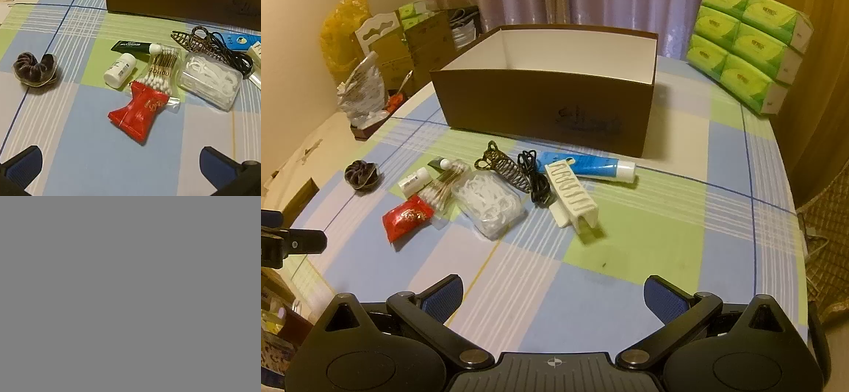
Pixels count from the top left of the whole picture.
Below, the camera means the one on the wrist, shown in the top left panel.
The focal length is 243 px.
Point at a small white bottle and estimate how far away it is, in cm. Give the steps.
Position in the image: (120, 70)
Endpoints: (108, 85), (132, 55)
Span in the image = sqrt((132 - 108)^2 + (85 - 55)^2) = 38 px
Physical span: about 5.3 cm
Depth = focal length * physical span / span in the image = 243 * 5.3 / 38 = 33.9 cm
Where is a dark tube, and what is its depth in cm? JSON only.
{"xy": [131, 46], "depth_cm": 35.7}
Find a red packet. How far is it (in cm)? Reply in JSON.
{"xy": [139, 111], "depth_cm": 28.4}
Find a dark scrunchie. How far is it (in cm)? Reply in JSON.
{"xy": [35, 71], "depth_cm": 30.5}
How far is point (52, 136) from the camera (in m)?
0.293
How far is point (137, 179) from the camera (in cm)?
26.4
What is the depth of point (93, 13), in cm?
43.0
